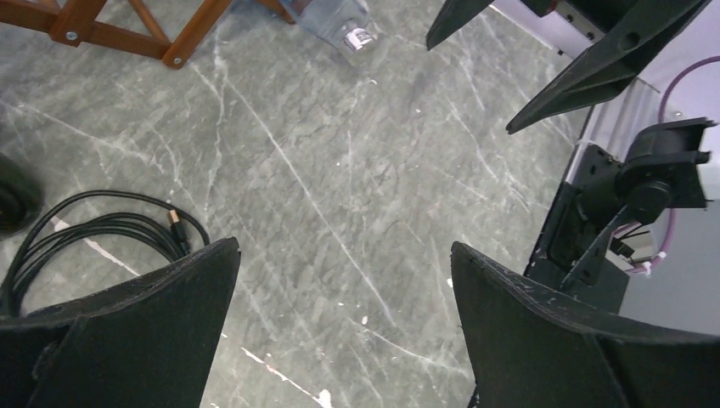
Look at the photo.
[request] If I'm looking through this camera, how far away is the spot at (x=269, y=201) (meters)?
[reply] 0.385
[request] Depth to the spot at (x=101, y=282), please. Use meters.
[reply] 0.323
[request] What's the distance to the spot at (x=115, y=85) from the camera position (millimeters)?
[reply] 386
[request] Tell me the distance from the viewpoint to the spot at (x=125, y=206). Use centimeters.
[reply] 34.8
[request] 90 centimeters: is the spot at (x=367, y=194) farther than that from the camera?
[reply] No
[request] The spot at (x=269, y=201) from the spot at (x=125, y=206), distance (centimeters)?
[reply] 13.5
